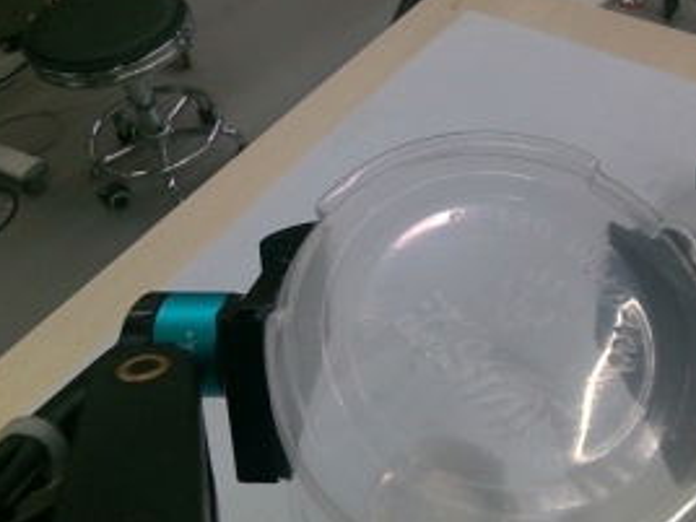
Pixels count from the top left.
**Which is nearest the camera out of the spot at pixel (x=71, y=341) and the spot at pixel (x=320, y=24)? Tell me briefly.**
The spot at pixel (x=71, y=341) is nearer.

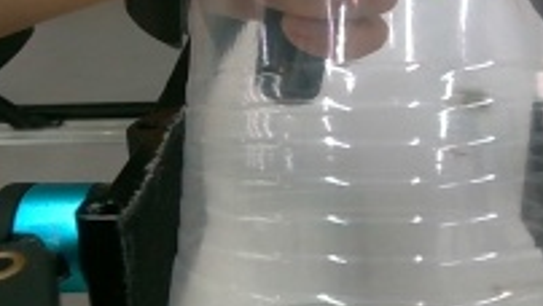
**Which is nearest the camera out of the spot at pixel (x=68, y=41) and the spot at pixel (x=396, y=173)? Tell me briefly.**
The spot at pixel (x=396, y=173) is nearer.

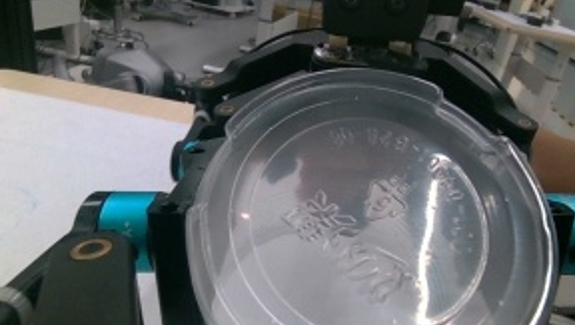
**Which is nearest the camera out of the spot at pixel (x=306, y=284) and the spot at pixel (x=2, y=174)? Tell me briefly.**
The spot at pixel (x=306, y=284) is nearer.

